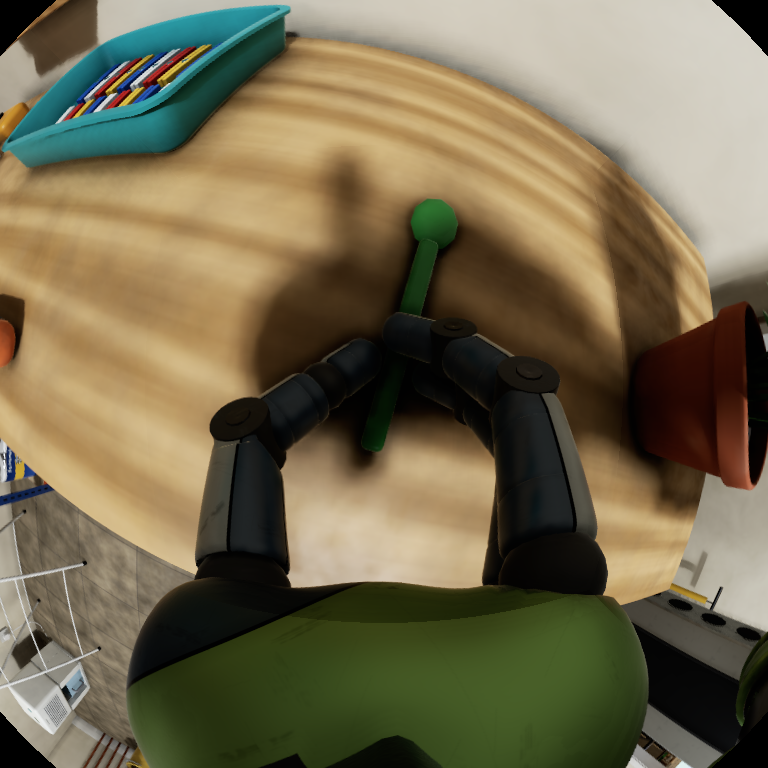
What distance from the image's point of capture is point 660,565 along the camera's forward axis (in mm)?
170

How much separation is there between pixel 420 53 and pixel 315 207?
24.7 cm

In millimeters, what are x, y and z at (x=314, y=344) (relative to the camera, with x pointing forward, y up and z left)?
(133, 18, 31)

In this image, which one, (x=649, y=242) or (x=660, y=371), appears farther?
(x=649, y=242)

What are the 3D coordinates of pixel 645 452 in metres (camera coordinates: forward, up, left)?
(0.167, -0.052, -0.199)

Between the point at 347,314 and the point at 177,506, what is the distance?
4.96 inches

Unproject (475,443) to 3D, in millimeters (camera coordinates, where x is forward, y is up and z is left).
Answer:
(143, -29, -45)

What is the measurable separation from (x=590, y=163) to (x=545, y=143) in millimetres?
58

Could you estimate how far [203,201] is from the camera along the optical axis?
0.128 metres

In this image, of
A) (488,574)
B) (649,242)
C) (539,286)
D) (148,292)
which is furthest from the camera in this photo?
(649,242)

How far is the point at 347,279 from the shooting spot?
0.138 m

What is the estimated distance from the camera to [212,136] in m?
0.130

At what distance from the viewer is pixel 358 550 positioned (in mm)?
130

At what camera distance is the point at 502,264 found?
0.154 m

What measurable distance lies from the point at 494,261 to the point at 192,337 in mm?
162

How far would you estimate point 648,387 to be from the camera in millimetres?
147

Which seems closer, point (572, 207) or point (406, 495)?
point (406, 495)

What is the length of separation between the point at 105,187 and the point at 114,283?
3.59 inches

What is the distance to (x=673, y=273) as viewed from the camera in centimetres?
19.6

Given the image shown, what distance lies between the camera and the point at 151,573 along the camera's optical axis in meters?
0.734

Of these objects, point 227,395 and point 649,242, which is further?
point 649,242

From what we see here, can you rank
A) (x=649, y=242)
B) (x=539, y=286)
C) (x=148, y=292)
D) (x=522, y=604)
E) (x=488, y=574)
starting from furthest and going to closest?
(x=649, y=242), (x=539, y=286), (x=148, y=292), (x=488, y=574), (x=522, y=604)

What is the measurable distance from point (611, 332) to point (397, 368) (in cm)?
15.7
